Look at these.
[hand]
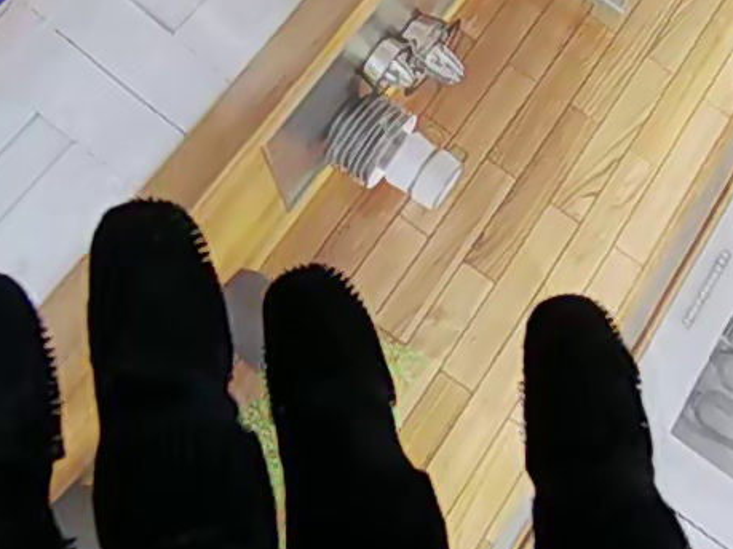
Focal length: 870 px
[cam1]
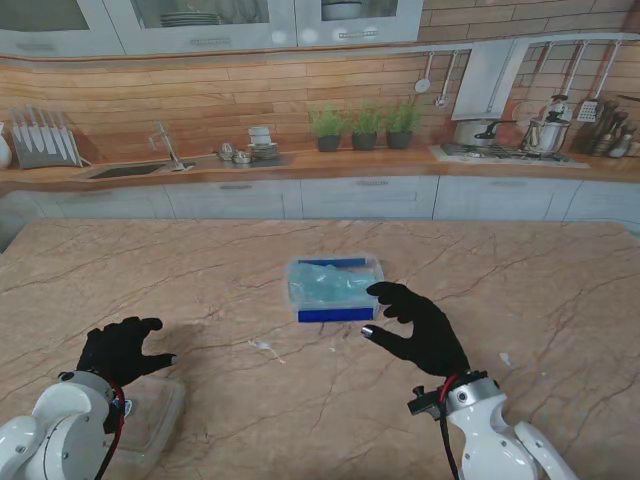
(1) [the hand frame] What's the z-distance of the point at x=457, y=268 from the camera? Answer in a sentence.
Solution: The point at x=457, y=268 appears at a camera distance of 59.8 cm.
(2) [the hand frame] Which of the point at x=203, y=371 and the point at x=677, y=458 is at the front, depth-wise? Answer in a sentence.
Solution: Looking at the point at x=203, y=371 and the point at x=677, y=458, the camera sits closer to the point at x=203, y=371.
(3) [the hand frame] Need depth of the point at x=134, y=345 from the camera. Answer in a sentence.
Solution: In camera coordinates, the point at x=134, y=345 has a depth of 9.4 cm.
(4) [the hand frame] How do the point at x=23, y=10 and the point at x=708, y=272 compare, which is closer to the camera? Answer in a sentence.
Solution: Between the point at x=23, y=10 and the point at x=708, y=272, the one closer to the camera is the point at x=23, y=10.
